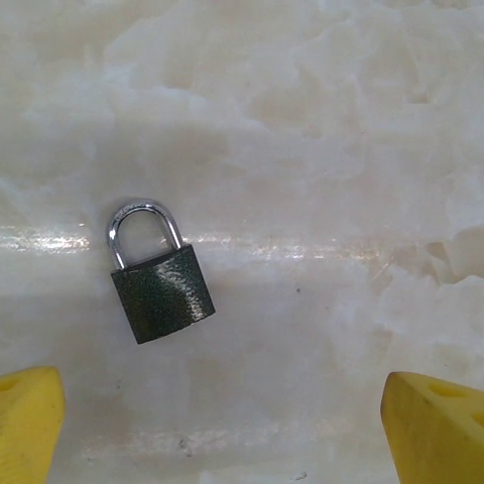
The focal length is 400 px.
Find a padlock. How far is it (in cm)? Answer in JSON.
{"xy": [162, 291], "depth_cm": 14.5}
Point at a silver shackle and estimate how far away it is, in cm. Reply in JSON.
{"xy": [142, 204], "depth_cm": 14.7}
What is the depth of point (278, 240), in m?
0.167
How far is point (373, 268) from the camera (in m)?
0.178
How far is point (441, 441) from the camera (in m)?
0.071
